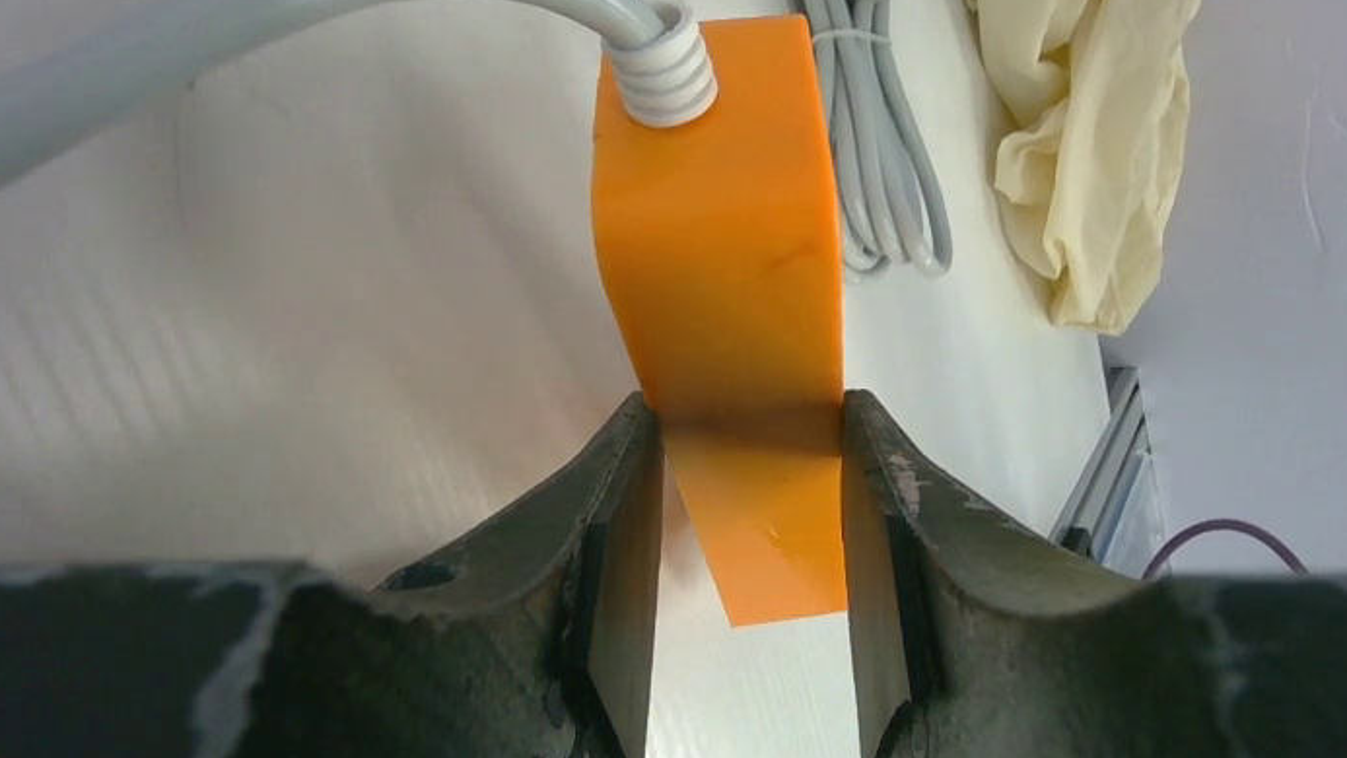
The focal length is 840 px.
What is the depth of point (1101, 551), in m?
0.537
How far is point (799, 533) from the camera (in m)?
0.161
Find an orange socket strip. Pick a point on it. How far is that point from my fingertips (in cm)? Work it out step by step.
Where the fingertips would meet: pixel (754, 408), depth ≈ 14.9 cm
Orange socket strip: pixel (714, 203), depth ≈ 10.3 cm
Ahead = object depth − fingertip depth = 10.3 − 14.9 = -4.6 cm
Right of the fingertips ≈ -0.4 cm
Down from the fingertips ≈ -3.1 cm
Straight-line distance = √(ahead² + right² + down²) = √((-4.6)² + (-0.4)² + (-3.1)²) = 5.6 cm
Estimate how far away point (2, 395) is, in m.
0.123
